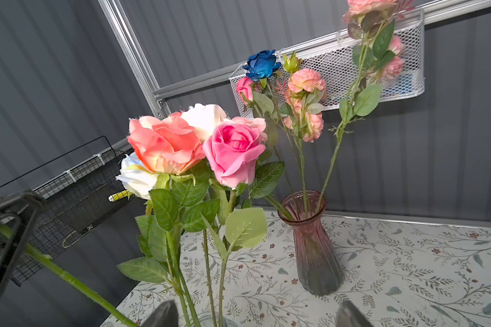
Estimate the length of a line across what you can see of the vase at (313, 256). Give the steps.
Actual span ≈ 22.4 cm
Edge pixels: (298, 192), (323, 294)
Span in the image = √((323 - 298)² + (294 - 192)²) = 105 px
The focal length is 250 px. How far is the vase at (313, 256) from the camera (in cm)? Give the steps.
Depth = focal length · actual span / span in the image = 250 · 22.4 / 105 = 53.3 cm
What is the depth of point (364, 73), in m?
0.395
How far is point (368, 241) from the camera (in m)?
0.641
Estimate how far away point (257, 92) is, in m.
0.494
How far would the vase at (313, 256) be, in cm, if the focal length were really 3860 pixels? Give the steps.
Depth = focal length · actual span / span in the image = 3860 · 22.4 / 105 = 823.5 cm
